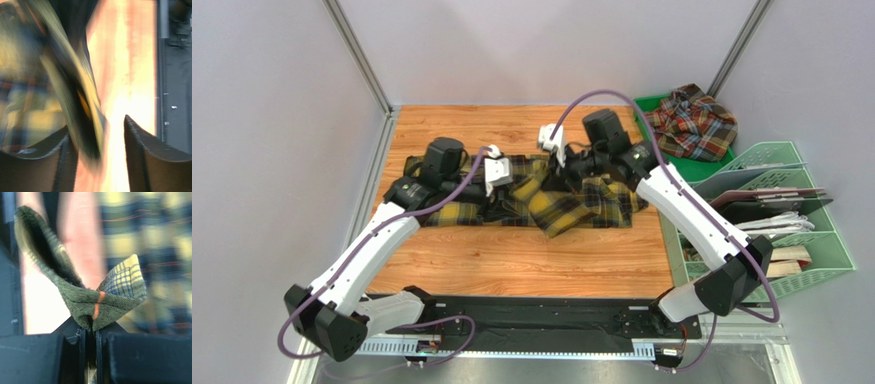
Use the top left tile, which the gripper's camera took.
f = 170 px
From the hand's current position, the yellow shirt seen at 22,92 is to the left.
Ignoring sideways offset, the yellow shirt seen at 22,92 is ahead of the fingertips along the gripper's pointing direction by 0.168 meters.
